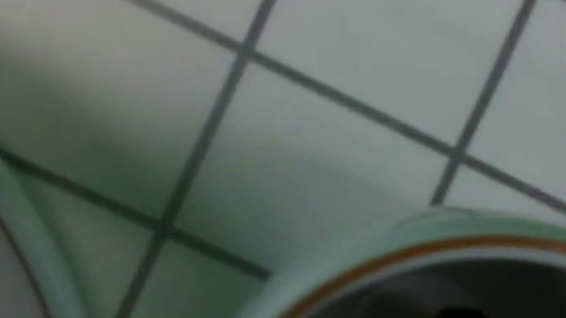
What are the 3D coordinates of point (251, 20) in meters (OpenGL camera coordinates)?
(-0.006, 0.028, -0.158)

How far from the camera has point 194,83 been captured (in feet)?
0.519

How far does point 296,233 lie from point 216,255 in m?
0.017

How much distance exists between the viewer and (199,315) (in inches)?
6.30

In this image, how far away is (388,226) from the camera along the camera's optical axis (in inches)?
6.25

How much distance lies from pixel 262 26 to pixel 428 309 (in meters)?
0.066

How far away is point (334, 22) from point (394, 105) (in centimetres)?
2.1

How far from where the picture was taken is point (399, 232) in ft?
0.513

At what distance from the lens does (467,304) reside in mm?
153

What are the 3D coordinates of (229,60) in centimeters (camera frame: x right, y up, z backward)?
(-1.1, 2.0, -15.8)

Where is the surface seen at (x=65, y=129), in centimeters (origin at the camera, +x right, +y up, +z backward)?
(-4.2, 0.6, -15.9)

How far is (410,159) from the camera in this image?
0.158m

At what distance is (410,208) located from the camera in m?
0.158

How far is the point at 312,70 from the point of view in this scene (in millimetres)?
158

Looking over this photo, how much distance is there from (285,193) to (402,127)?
0.091 feet

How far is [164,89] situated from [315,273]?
0.048 meters

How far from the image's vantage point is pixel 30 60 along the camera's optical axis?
15.8 cm

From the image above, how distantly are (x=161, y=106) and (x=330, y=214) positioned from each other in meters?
0.040
